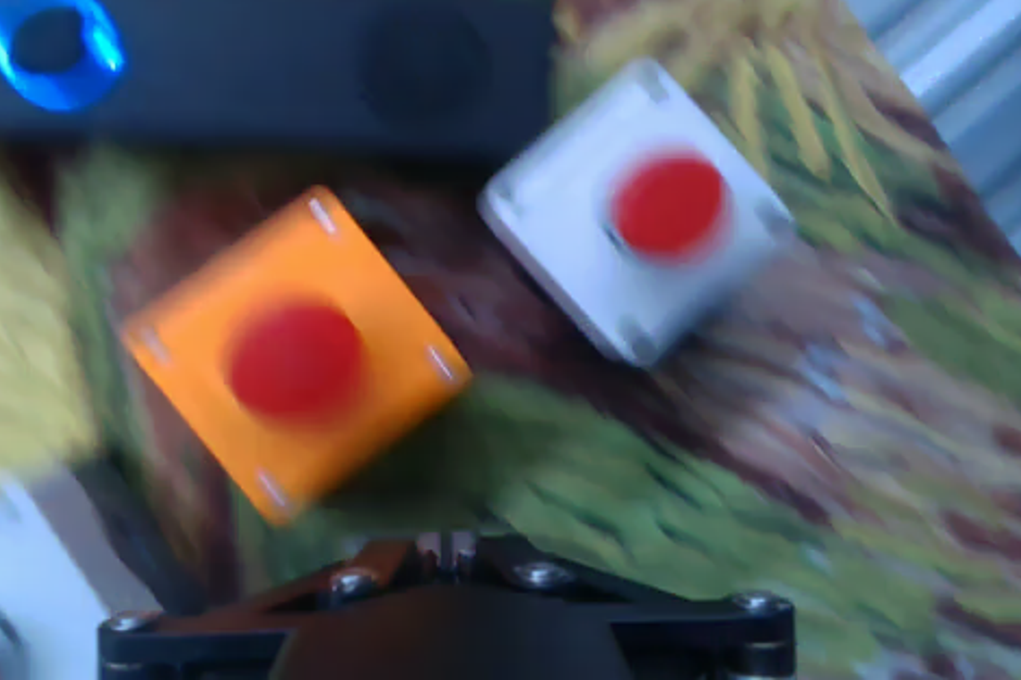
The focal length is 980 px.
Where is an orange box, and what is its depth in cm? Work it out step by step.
Pixel: (298, 353)
Edge pixels: (195, 431), (397, 276)
Apparent span = sqrt((397 - 195)^2 + (431 - 276)^2) = 255 px
Real span ≈ 7.6 cm
Depth = focal length * real span / apparent span = 980 * 7.6 / 255 = 29.2 cm
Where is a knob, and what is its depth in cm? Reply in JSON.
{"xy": [53, 46], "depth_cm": 30.5}
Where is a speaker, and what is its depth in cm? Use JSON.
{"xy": [307, 57], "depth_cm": 31.5}
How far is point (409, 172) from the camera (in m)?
0.368
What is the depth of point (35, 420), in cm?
35.2
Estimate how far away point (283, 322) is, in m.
0.278
